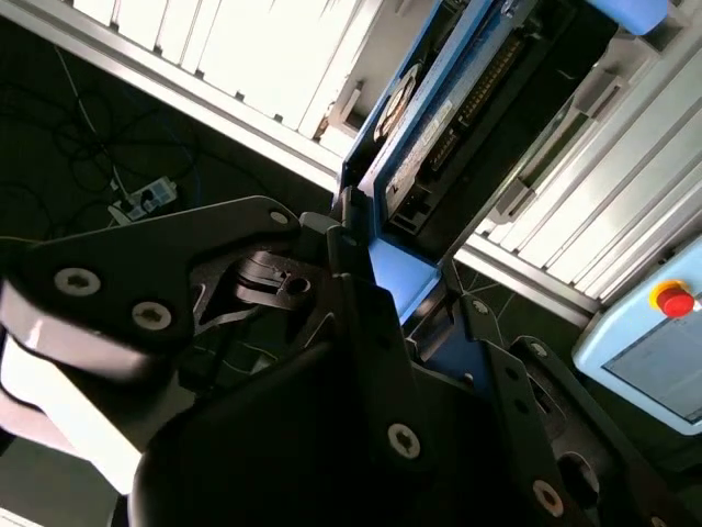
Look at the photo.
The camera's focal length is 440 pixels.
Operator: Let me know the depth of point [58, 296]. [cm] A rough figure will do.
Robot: 6 centimeters
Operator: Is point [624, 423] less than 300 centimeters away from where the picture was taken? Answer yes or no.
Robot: Yes
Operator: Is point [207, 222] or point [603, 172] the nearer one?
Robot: Point [207, 222]
